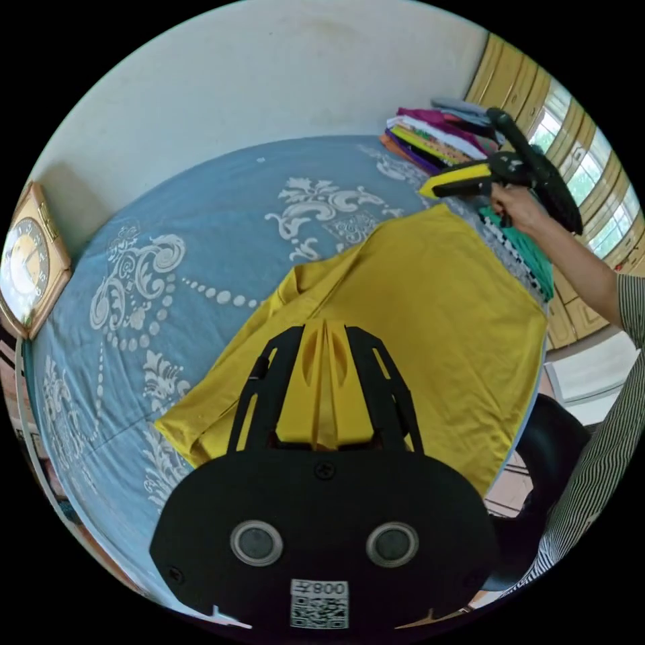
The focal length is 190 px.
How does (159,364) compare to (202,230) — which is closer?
(159,364)

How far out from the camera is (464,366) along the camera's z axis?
1.006 feet

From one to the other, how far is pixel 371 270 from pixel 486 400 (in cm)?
36.0

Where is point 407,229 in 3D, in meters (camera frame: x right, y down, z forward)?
(0.210, -0.250, 0.418)

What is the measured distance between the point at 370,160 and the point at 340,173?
0.785 feet

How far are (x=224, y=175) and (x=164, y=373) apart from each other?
0.590 m

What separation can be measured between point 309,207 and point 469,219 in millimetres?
633

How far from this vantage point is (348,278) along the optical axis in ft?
1.109

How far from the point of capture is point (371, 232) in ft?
1.263

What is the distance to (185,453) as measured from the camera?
193 millimetres

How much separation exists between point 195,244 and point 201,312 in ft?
0.575

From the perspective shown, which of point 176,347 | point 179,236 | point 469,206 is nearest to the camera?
point 176,347

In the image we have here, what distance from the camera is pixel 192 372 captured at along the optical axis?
10.01 inches

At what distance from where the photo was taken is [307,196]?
426mm

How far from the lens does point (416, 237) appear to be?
0.412 m

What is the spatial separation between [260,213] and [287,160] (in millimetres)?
324

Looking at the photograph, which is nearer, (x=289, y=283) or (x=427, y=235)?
(x=289, y=283)

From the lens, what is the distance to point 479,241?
0.452 metres

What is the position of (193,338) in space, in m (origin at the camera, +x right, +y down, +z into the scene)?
(-0.221, 0.019, 0.273)

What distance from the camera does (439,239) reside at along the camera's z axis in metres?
0.422

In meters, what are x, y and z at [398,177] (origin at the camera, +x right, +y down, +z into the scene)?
(0.276, -0.568, 0.552)

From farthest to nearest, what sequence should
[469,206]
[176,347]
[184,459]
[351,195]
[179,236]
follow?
[469,206] > [351,195] > [179,236] > [176,347] > [184,459]

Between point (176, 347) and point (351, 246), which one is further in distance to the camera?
point (351, 246)
